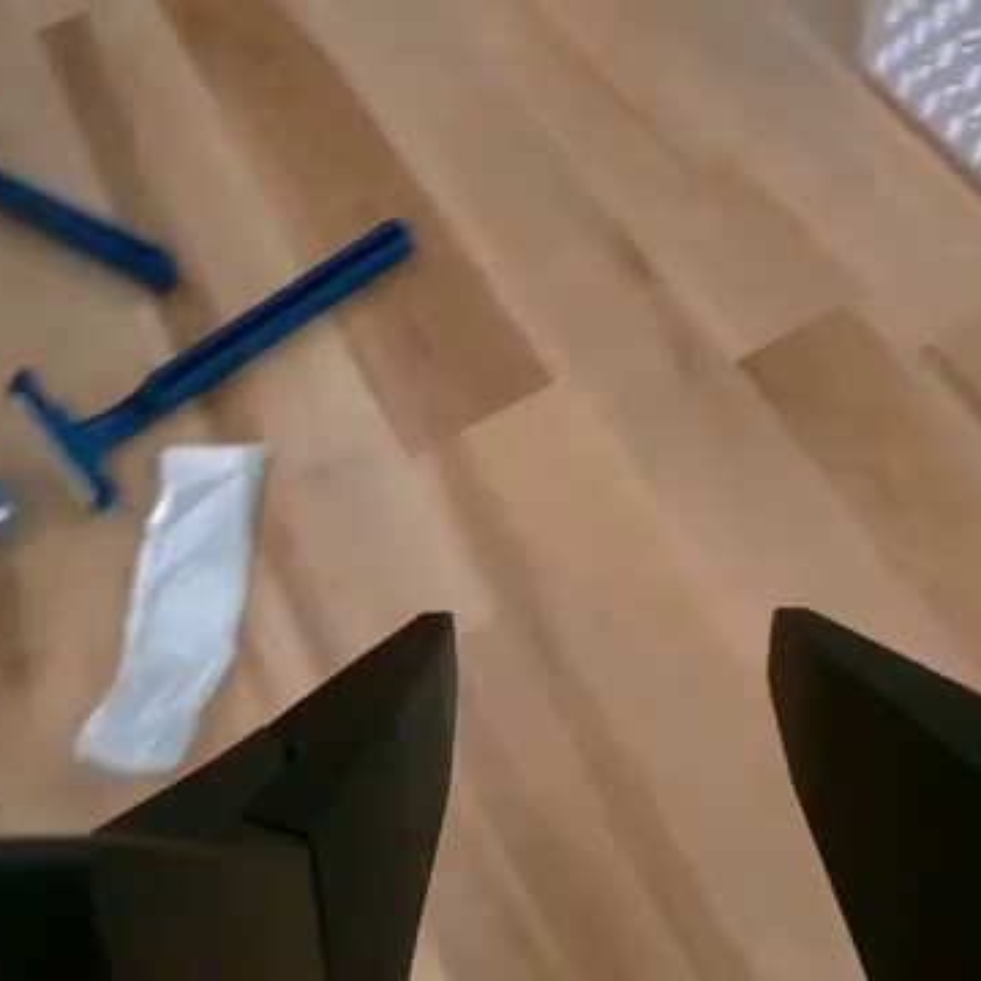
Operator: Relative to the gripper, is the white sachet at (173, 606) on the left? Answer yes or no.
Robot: Yes.
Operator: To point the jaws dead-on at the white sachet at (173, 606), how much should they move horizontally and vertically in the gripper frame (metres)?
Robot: You'd move 0.101 m left and 0.046 m down.
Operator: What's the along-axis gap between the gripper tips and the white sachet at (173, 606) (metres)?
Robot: About 0.095 m along the axis.
